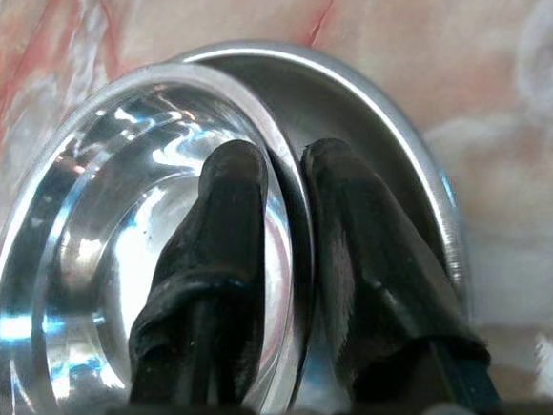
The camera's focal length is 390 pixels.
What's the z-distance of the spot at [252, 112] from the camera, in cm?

9.9 cm

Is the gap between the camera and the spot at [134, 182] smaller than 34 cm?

Yes

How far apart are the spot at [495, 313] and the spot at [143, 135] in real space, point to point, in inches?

5.4 in

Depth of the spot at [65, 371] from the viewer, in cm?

15.4 cm

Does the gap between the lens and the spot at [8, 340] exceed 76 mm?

Yes

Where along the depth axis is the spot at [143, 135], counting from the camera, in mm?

153 mm

